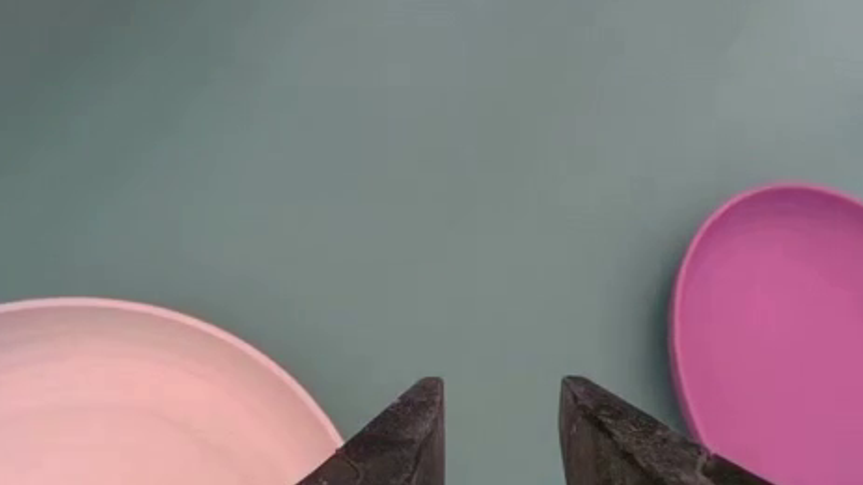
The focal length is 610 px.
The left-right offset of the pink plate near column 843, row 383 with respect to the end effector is 183 mm to the right.
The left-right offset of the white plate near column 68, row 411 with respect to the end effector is 139 mm to the left.
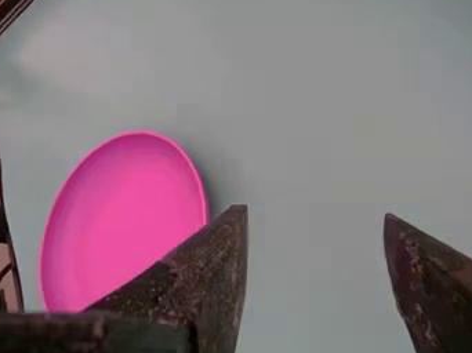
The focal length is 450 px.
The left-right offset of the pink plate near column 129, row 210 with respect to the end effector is 142 mm to the left.
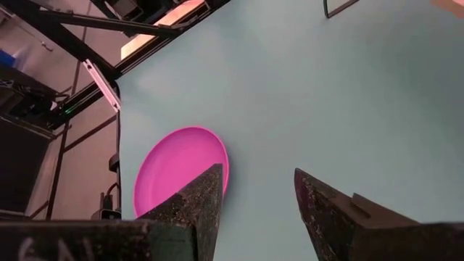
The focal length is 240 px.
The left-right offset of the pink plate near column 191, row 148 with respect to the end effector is 91 mm to the left.
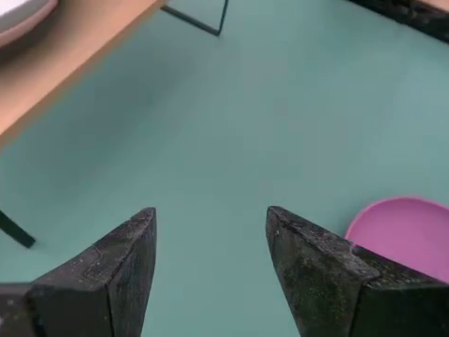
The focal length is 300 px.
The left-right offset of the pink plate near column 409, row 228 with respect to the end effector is 244 mm to the right.
